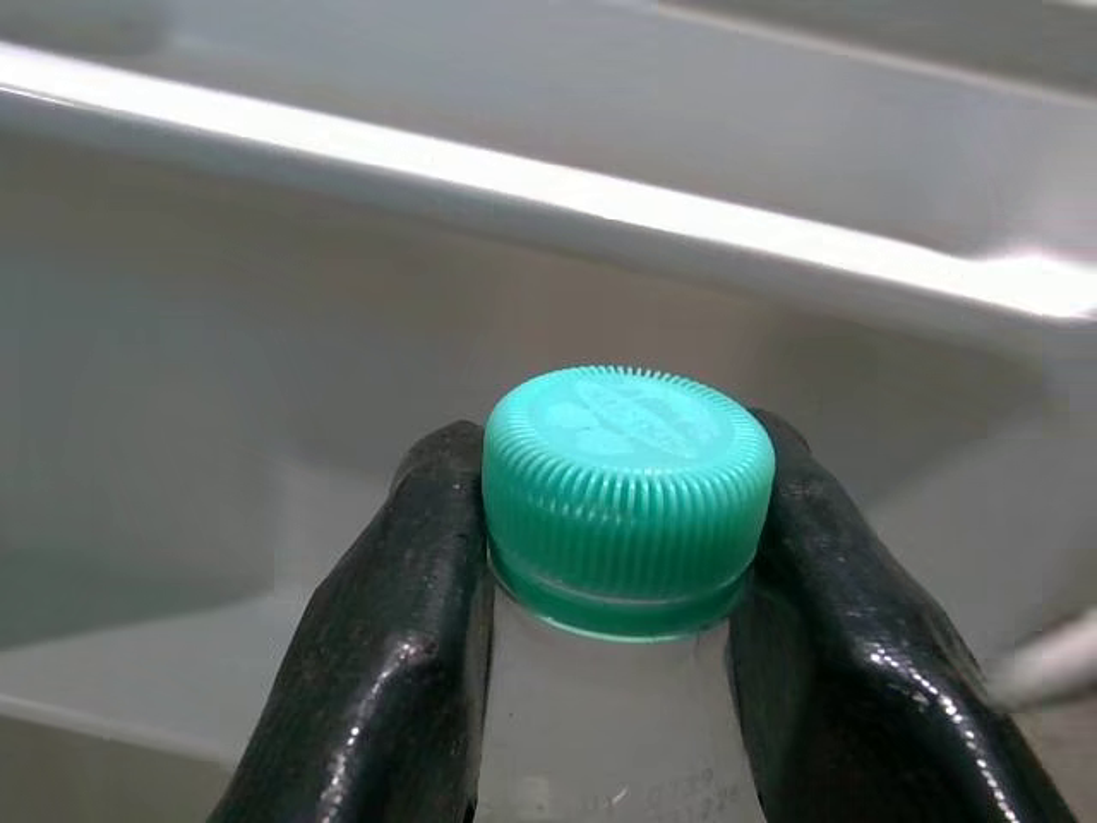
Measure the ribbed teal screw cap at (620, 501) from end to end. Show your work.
Real size ≈ 2.7 cm
Endpoints: (484, 482), (761, 522)
Size in the image = √((761 − 484)² + (522 − 482)²) = 280 px
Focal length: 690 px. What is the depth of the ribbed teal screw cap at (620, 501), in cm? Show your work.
Distance = focal length × real size / size in the image = 690 × 2.7 / 280 = 6.7 cm
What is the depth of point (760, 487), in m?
0.07
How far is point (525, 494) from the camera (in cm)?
6.6
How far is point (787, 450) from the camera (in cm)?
7.9
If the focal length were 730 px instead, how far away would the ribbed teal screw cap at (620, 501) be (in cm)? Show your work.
Distance = focal length × real size / size in the image = 730 × 2.7 / 280 = 7.0 cm
